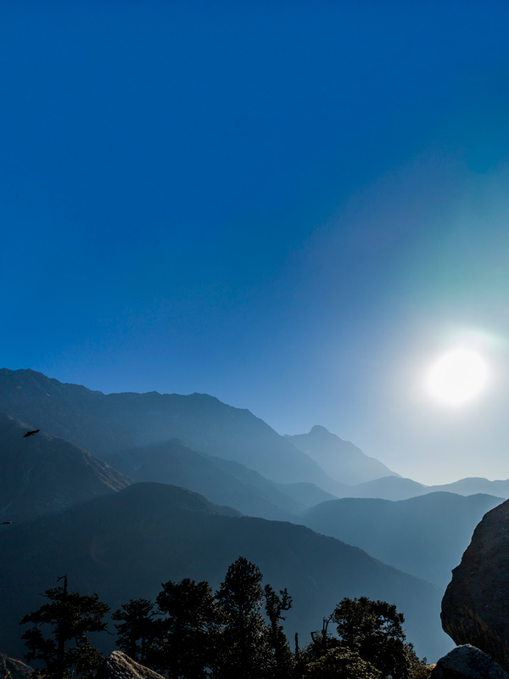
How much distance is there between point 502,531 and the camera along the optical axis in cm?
2281

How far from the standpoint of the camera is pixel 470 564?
23.1 m

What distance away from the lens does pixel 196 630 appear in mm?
32469

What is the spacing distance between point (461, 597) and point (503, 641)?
14.3ft

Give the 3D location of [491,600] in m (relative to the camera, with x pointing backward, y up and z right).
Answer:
(-19.73, -16.21, 14.74)

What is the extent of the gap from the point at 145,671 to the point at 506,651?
18.9 m

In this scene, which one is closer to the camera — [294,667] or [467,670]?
[467,670]

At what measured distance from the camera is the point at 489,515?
25.3 metres

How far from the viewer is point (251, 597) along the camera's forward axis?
33750 millimetres

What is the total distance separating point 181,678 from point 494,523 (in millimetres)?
38073

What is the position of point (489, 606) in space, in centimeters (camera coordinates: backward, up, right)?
(-1955, -1643, 1449)

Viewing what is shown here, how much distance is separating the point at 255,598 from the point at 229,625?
12.0 ft

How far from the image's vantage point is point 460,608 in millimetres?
21531

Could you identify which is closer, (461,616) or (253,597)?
(461,616)

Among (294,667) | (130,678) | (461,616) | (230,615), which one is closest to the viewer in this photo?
(130,678)

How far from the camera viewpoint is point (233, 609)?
33.6 meters

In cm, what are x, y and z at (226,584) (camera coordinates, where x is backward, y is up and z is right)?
(-3519, -2712, -315)

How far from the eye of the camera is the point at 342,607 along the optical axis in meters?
33.7

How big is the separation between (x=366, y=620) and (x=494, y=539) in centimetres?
1722

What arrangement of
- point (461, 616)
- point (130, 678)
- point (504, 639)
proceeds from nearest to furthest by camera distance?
point (130, 678)
point (504, 639)
point (461, 616)

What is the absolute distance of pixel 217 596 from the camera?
3425cm

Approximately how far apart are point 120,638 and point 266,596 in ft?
76.5

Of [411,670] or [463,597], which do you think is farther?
[411,670]
